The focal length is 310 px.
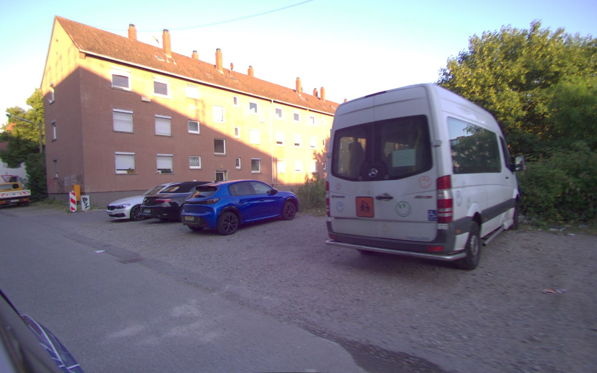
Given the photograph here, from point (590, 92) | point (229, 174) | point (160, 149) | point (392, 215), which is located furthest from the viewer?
point (229, 174)

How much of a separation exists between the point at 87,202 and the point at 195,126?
33.0 ft

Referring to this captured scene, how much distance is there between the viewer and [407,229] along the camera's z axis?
4.05 m

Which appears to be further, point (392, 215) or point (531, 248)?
point (531, 248)

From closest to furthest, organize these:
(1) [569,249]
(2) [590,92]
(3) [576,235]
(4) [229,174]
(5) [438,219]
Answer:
(5) [438,219], (1) [569,249], (3) [576,235], (2) [590,92], (4) [229,174]

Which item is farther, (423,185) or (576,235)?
(576,235)

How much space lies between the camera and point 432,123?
12.6ft

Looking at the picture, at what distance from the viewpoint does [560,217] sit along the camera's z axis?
292 inches

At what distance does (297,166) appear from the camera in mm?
34768

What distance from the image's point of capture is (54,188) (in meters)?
23.5

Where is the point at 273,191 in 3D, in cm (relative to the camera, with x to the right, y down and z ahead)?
(-64, 19, 982)

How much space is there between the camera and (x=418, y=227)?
13.1 ft

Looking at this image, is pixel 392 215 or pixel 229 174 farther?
pixel 229 174

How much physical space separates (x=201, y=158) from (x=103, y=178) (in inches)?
289

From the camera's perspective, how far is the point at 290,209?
10.4m

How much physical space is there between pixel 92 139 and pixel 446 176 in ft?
70.3

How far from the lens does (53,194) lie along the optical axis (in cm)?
2376

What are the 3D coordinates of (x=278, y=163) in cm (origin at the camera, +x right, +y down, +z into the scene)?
(-165, -217, 3233)

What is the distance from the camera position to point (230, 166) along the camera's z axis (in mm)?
27499

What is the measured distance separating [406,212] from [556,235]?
471 cm

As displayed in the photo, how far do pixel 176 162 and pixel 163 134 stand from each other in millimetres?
2206

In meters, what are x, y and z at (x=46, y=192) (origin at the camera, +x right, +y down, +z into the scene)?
(-20.32, 0.55, 25.47)

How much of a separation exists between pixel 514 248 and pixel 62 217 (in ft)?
62.8
